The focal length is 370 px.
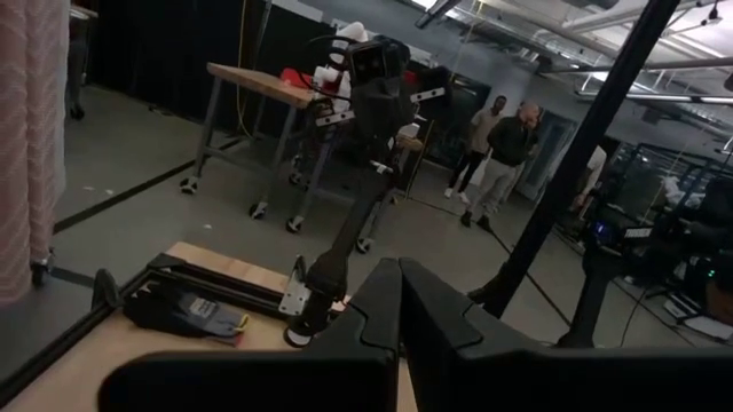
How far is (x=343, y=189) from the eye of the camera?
329.1 cm

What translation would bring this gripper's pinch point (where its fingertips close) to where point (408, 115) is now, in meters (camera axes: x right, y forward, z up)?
(0.038, 0.343, 0.134)

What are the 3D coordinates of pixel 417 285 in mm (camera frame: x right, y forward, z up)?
(11, 86, -18)

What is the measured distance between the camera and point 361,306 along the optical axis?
7.4 cm

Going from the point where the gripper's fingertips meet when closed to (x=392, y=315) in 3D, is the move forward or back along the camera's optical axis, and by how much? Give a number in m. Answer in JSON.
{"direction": "back", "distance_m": 0.039}

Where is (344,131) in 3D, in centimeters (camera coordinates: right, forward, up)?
(-3.2, 48.3, 10.2)

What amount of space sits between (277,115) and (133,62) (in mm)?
2128

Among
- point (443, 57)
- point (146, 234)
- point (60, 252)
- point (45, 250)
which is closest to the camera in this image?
point (45, 250)

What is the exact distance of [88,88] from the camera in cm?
458.4

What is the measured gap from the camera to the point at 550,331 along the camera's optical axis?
2925 millimetres

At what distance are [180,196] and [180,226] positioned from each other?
47.5cm

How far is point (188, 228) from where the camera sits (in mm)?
2495

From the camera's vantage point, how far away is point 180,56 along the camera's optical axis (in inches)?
168.87

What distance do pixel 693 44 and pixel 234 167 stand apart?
15.979 feet

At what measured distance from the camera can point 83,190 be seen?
2468mm

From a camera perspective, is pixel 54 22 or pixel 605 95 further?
pixel 54 22

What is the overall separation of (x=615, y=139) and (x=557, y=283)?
88.62 inches

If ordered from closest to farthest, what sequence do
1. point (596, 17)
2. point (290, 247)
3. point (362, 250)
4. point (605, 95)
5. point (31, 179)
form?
point (605, 95)
point (31, 179)
point (290, 247)
point (362, 250)
point (596, 17)

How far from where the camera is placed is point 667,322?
155.31 inches

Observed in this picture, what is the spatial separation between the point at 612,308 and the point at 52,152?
15.252ft

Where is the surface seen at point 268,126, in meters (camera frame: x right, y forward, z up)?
(-1.023, 3.781, 0.847)

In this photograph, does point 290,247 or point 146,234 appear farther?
point 290,247

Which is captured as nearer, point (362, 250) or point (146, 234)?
point (146, 234)

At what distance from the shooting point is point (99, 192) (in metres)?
2.51

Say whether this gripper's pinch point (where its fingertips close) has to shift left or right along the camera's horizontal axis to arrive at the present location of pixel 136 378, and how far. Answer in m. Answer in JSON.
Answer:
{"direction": "left", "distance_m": 0.032}

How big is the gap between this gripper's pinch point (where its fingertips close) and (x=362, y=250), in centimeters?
302.9

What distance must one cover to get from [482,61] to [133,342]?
5.33 meters
